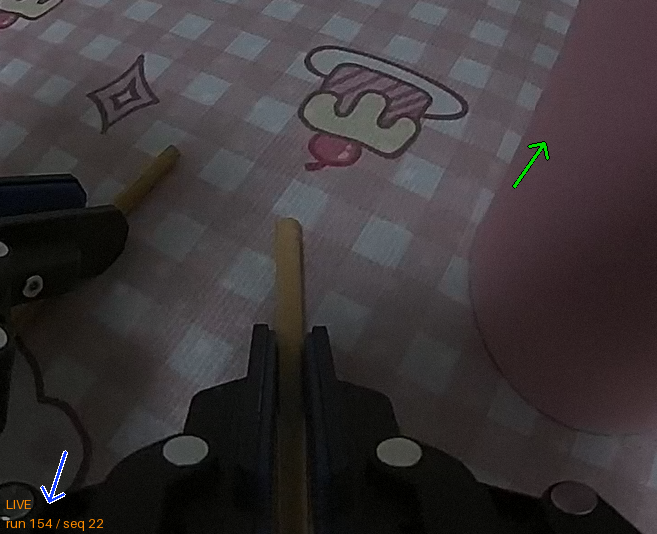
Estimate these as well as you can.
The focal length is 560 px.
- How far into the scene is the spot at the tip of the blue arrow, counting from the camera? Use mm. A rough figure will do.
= 69
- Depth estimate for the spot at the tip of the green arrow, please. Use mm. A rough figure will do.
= 96
